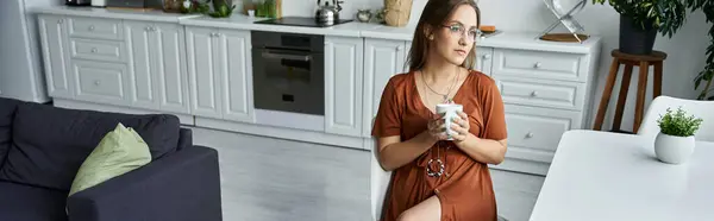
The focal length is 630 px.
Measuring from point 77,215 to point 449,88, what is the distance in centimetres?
115

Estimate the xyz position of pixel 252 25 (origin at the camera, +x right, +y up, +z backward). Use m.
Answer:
(-0.65, 0.53, -3.94)

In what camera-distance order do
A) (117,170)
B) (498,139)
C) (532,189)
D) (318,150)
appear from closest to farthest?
(498,139), (117,170), (532,189), (318,150)

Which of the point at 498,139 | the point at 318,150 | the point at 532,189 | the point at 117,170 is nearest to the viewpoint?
the point at 498,139

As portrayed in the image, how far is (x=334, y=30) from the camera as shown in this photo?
3744 mm

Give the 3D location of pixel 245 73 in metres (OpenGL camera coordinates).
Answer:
(-0.72, 0.24, -4.11)

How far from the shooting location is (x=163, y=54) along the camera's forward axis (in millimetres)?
4324

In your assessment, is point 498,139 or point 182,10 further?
point 182,10

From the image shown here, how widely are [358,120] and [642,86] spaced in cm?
161

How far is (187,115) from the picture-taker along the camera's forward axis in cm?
448

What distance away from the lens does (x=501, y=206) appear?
10.4 feet

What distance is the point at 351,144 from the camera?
4027 millimetres

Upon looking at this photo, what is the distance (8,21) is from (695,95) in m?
4.72

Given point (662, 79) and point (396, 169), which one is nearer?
point (396, 169)

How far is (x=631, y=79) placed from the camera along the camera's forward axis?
3.65 meters

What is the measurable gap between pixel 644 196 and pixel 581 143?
0.40m

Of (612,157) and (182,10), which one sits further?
(182,10)

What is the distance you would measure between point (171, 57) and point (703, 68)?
3.28 m

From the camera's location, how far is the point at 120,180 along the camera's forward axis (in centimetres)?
200

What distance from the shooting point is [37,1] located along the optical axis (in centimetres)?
475

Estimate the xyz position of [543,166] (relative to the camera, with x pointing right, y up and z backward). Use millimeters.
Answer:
(1057, -321, -3588)

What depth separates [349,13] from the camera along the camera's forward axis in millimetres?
4266

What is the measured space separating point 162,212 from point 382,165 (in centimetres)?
81
